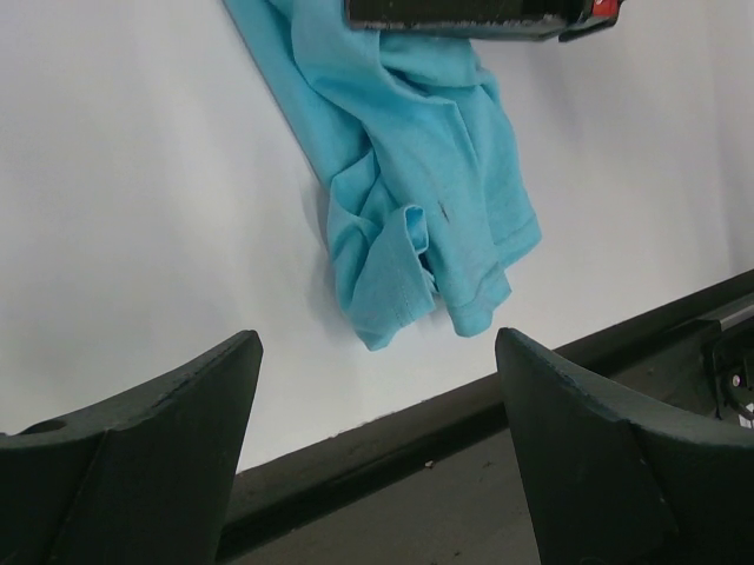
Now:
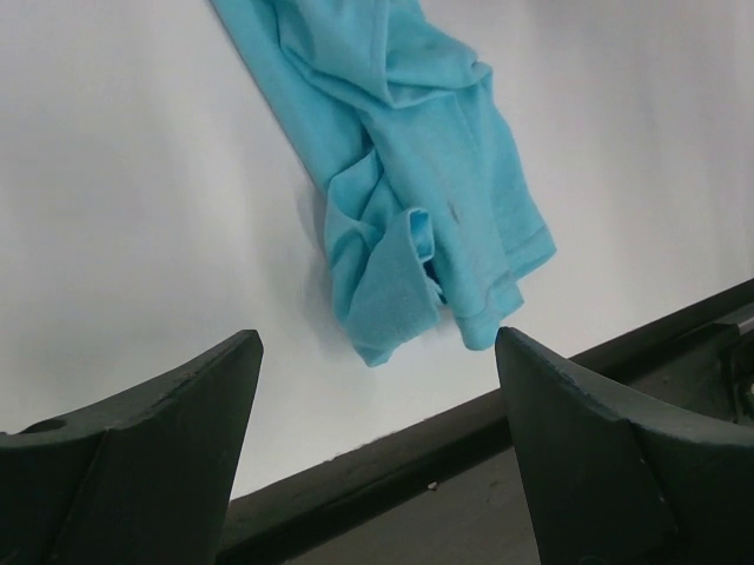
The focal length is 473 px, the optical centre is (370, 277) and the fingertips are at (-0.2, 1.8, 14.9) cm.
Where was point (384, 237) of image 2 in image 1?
[382, 231]
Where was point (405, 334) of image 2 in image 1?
[403, 320]
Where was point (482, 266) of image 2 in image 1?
[473, 260]
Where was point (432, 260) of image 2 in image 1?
[426, 253]
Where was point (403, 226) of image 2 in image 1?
[400, 221]
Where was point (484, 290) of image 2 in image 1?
[476, 282]
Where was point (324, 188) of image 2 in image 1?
[327, 186]
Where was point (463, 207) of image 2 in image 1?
[454, 206]
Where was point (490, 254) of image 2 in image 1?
[481, 248]
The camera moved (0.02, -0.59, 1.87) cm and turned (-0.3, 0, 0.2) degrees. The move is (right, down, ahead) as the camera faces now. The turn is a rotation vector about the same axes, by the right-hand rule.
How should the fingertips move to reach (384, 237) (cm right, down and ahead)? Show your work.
Match in image 1: (382, 231)
Lens distortion: small
Corrected for the turn = (382, 231) rotated by (0.3, 0, -0.2) degrees = (382, 228)
Shift in y = 228 - 237 = -9 px, too small to triangulate
Estimated depth ≈ 19.5 cm
Right of the camera = (x - centre x) × depth / focal length = (384 - 370) × 19.5 / 473 = 0.6 cm
Down from the camera = (y - centre y) × depth / focal length = (237 - 277) × 19.5 / 473 = -1.6 cm
Offset = (right, down, depth) - fingertips = (0.6, -1.6, 19.5) - (-0.2, 1.8, 14.9) = (0.8, -3.4, 4.6) cm
Is that point where the fingertips would close? no
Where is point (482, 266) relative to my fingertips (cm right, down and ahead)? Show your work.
Match in image 1: (473, 260)
Lens distortion: small
Corrected for the turn = (473, 260) rotated by (0.3, 0, -0.2) degrees = (473, 257)
Shift in x = 473 - 482 = -9 px, too small to triangulate
Estimated depth ≈ 22.9 cm
Right of the camera = (x - centre x) × depth / focal length = (482 - 370) × 22.9 / 473 = 5.4 cm
Down from the camera = (y - centre y) × depth / focal length = (266 - 277) × 22.9 / 473 = -0.5 cm
Offset = (right, down, depth) - fingertips = (5.4, -0.5, 22.9) - (-0.2, 1.8, 14.9) = (5.6, -2.3, 8.0) cm
Is that point where the fingertips would close? no
